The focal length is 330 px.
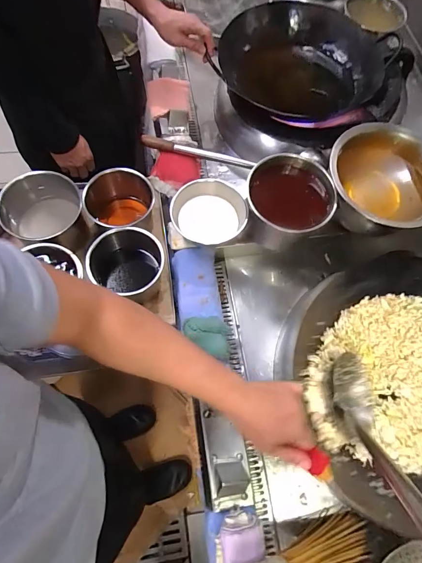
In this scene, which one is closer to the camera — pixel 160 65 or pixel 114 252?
pixel 114 252

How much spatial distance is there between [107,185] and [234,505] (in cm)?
72.7

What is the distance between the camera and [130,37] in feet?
4.67

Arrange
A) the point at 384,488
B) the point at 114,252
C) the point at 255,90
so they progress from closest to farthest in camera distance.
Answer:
the point at 384,488 < the point at 114,252 < the point at 255,90

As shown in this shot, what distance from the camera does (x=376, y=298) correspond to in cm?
64.6

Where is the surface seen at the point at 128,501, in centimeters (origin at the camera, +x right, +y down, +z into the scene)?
(-31.2, 82.7, 120.9)

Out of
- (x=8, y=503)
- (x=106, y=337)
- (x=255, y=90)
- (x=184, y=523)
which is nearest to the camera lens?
(x=8, y=503)

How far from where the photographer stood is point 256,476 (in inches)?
26.38

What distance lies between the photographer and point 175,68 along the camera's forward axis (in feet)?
3.25

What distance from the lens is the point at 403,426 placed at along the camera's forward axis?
589mm

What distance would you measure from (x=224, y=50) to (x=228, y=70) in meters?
0.05

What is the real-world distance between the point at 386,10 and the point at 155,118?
0.81 metres

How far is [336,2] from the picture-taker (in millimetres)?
1139

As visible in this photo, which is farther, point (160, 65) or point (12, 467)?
point (160, 65)

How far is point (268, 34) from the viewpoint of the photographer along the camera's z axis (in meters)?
0.99

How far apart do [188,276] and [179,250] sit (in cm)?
7.2

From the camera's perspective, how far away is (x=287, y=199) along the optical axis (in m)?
0.79

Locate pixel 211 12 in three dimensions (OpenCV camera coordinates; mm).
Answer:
(-1, -920, 1166)

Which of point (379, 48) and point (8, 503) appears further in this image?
point (379, 48)

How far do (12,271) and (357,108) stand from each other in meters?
0.90

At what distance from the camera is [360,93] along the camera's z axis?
0.95 m

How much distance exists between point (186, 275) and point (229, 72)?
0.70 m

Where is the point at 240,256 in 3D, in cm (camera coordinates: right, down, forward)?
(7.7, -6.5, 86.5)
